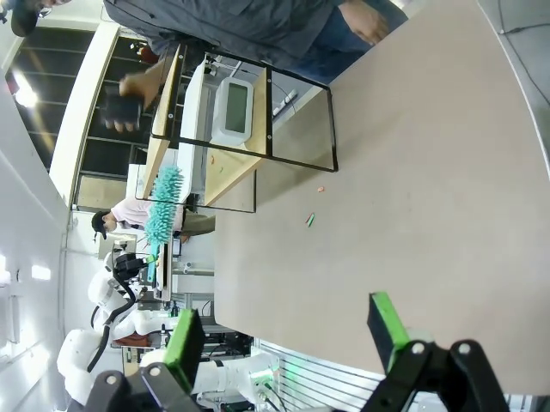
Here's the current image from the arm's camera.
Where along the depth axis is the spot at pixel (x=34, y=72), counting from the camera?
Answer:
about 408.4 cm
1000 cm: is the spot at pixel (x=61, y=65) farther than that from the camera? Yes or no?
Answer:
no
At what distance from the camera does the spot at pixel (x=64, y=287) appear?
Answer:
about 462.2 cm
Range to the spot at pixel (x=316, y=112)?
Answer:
about 69.4 cm
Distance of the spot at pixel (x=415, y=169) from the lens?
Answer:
about 43.6 cm
